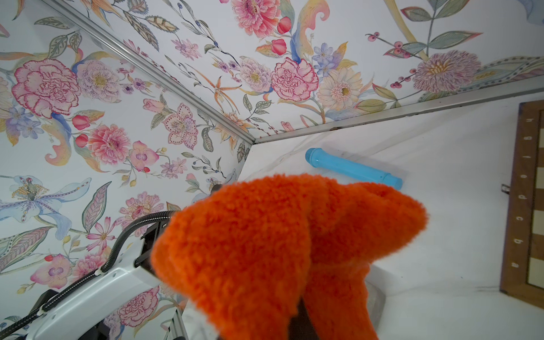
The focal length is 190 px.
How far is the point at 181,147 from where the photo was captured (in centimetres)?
80.5

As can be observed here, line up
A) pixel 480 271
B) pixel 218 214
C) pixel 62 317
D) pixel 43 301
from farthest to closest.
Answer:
pixel 43 301 > pixel 62 317 > pixel 480 271 > pixel 218 214

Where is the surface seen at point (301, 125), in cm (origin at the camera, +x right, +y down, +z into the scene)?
(12.7, -12.6, 68.7)

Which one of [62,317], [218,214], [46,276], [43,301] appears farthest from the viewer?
[46,276]

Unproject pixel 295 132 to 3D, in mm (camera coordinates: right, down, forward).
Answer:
(111, -108, 716)

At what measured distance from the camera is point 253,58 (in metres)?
0.51

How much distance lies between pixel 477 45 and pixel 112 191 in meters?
0.99

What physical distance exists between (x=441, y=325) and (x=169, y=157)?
2.779 feet

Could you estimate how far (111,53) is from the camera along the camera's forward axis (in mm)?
674

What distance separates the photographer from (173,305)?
781 mm

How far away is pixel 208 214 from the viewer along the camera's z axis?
0.200 feet

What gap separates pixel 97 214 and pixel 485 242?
3.134 feet

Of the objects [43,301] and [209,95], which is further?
[209,95]

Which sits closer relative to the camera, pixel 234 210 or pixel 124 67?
pixel 234 210

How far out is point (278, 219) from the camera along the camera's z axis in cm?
6.4

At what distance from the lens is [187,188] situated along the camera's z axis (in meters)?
0.82

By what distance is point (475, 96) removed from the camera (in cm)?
33.1

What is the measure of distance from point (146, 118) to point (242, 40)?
49.9 centimetres

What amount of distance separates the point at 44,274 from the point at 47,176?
28.2 centimetres

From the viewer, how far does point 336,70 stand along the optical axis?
436mm

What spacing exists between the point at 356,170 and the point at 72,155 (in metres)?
0.85

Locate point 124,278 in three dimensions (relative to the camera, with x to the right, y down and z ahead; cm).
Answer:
(-20.3, 15.5, 27.3)
